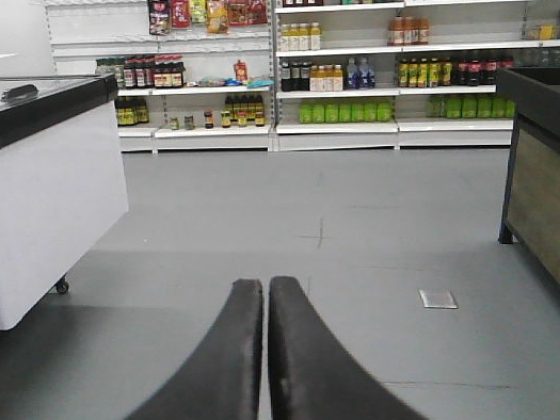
sensor-to-surface at (494, 308) distance	6.1 feet
the surface at (494, 308) to the surface at (348, 21) dist	8.5 feet
the surface at (297, 373) depth value	0.3 feet
the surface at (348, 21)/the surface at (465, 192) farther from lens	The surface at (348, 21)
